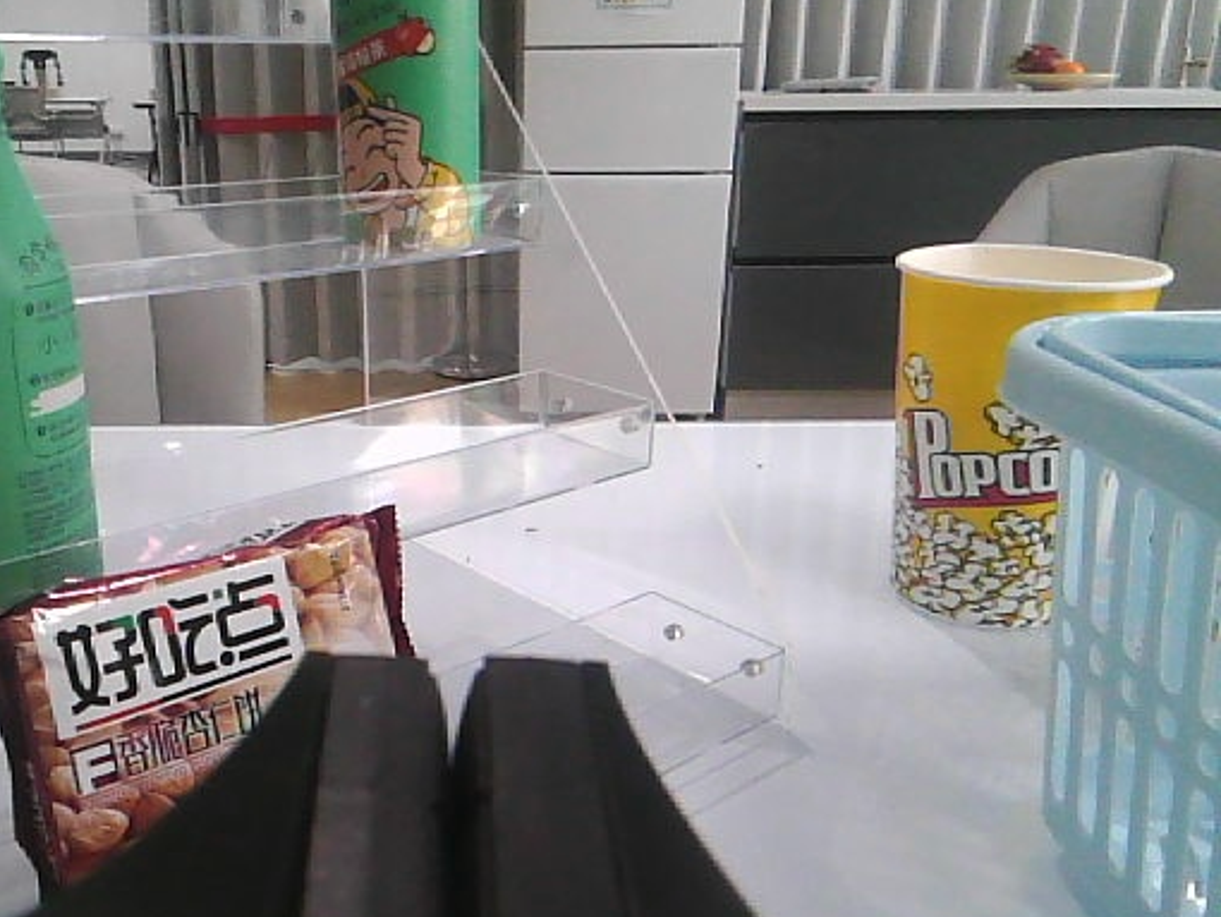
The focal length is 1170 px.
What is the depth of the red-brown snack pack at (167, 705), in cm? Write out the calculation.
Real span ≈ 13.1 cm
Endpoints: (8, 751), (409, 637)
Span in the image = √((409 - 8)² + (751 - 637)²) = 417 px
Distance = focal length · real span / span in the image = 1170 · 13.1 / 417 = 36.8 cm
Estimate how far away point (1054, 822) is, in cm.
41.2
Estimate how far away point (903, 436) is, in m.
0.598
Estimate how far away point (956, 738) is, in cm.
49.8
